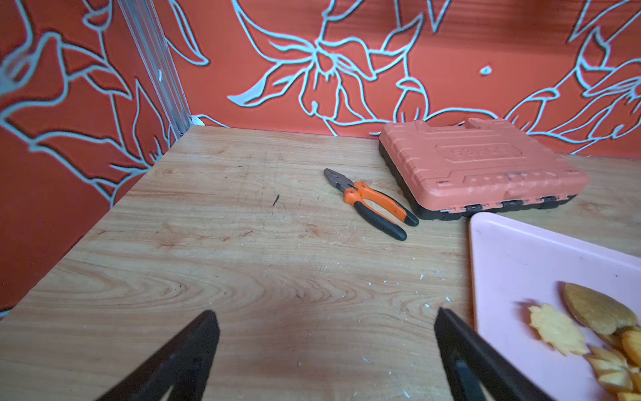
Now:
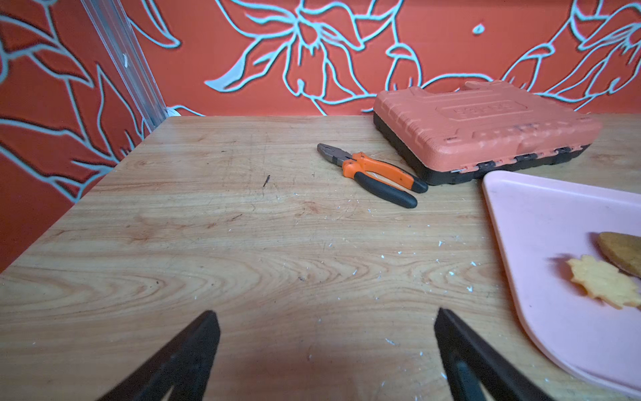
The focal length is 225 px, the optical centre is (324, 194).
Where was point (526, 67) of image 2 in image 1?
[531, 107]
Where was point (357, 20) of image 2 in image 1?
[371, 54]
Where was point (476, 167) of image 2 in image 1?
[463, 209]
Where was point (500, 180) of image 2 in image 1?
[487, 221]
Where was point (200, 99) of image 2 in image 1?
[222, 111]
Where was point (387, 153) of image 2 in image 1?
[387, 182]
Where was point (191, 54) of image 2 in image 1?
[217, 72]
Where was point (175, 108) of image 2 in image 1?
[199, 117]
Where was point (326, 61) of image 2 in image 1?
[339, 87]
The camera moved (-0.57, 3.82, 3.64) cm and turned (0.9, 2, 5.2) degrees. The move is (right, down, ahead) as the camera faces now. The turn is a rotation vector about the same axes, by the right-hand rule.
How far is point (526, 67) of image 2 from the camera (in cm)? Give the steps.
Match in image 1: (531, 107)
Lens distortion: small, but non-square pixels can throw off triangulation
Depth by eye: about 43.4 cm
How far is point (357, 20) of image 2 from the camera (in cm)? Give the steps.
Match in image 1: (371, 54)
Lens distortion: small, but non-square pixels can throw off triangulation
Depth by eye: about 38.7 cm
